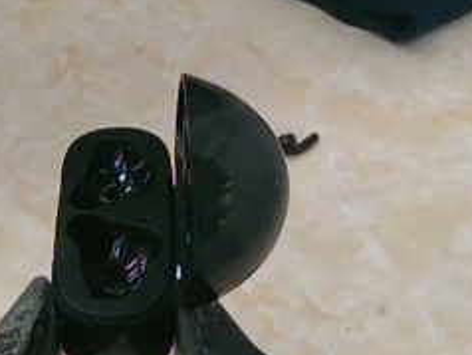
- the lid span across: 18mm.
- the charging case at [114, 238] to the lid at [231, 185] straight line: 23mm.
- depth of the charging case: 132mm.
